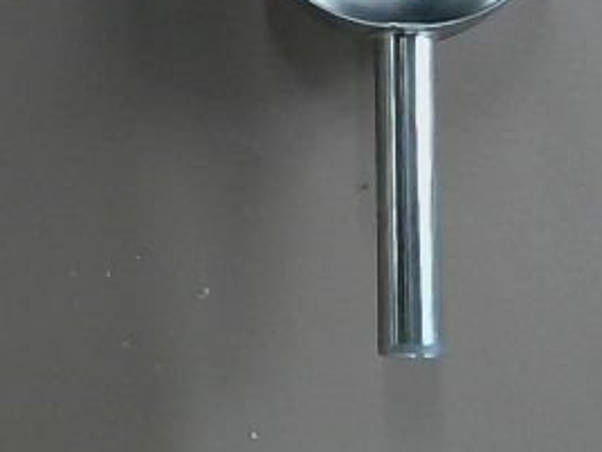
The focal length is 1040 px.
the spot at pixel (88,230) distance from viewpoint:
13.8 inches
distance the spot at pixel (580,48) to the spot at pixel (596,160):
1.5 inches
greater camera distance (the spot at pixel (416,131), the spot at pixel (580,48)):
the spot at pixel (580,48)
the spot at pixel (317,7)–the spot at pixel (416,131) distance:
1.8 inches
